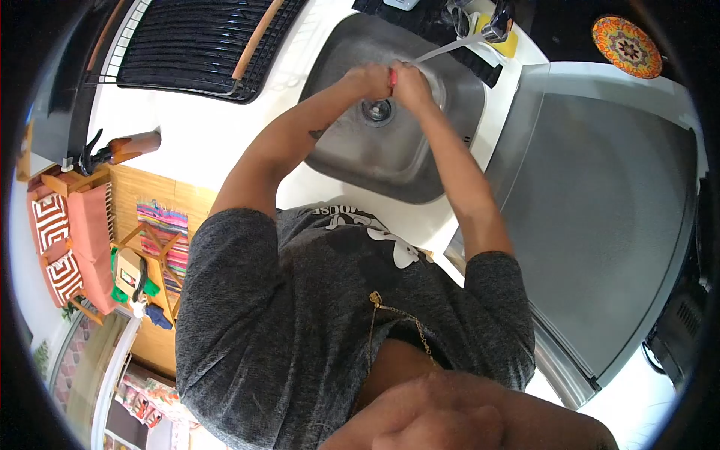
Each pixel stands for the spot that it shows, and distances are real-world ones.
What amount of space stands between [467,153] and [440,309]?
0.846ft

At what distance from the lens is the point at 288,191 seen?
43.4cm

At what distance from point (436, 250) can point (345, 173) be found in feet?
1.025

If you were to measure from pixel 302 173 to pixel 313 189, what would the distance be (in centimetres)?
4.0

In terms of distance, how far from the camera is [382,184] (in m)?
0.610

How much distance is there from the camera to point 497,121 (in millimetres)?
448

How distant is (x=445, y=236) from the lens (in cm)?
55.8

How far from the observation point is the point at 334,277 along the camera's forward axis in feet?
0.684

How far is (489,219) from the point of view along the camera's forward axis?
0.302 meters

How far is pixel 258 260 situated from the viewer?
179mm

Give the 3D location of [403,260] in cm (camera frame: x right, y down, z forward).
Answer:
(4.6, 3.4, 25.5)

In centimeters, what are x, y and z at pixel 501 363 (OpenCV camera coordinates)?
(14.3, 13.5, 17.5)

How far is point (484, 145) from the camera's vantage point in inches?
18.55

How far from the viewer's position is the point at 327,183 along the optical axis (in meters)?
0.445

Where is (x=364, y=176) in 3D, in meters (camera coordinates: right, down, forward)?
(0.007, -0.147, 0.621)
